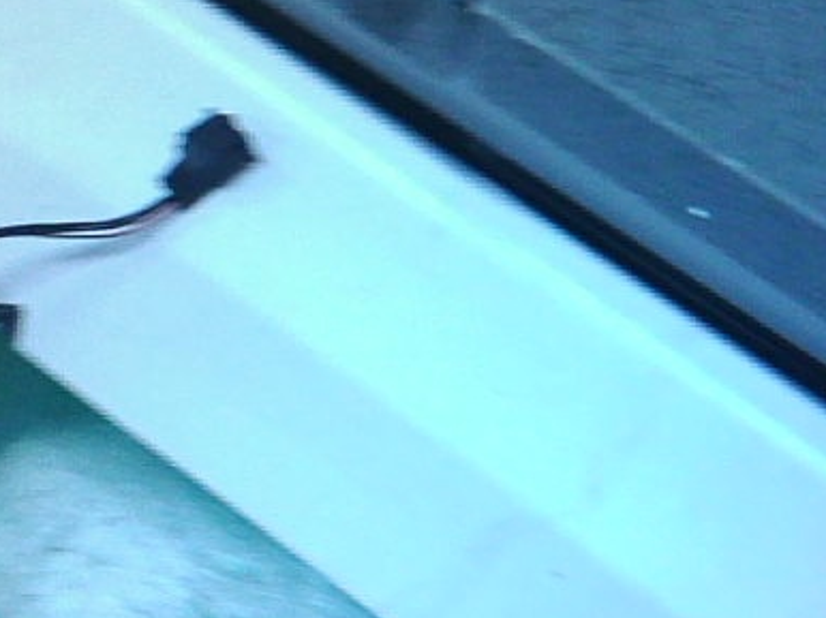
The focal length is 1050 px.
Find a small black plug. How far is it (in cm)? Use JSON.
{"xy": [219, 155], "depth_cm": 40.0}
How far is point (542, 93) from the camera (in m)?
0.352
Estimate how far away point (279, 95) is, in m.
0.429
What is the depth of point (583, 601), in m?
0.357
